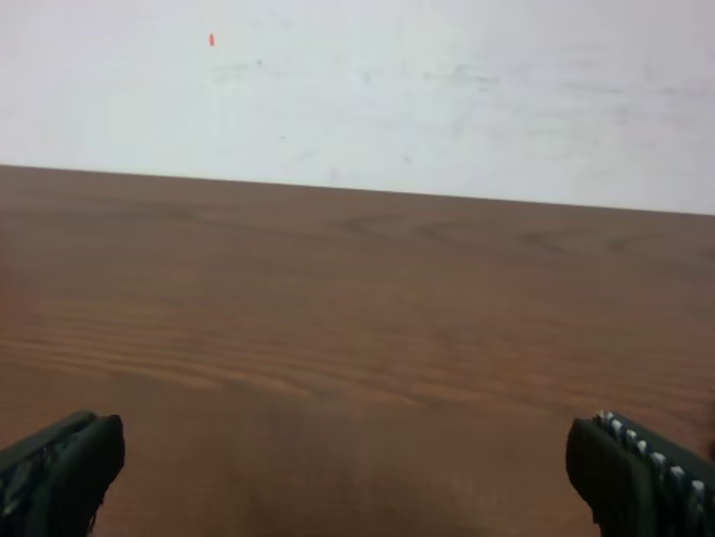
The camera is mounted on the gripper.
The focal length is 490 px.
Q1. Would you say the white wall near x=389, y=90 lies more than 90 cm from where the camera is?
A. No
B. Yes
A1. A.

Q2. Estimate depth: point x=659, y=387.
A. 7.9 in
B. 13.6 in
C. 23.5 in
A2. B.

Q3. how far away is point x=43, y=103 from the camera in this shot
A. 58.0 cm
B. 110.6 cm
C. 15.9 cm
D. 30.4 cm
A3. A.

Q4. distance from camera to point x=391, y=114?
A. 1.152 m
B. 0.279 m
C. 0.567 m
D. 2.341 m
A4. C.

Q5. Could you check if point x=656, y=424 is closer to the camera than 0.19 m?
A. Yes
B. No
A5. B.

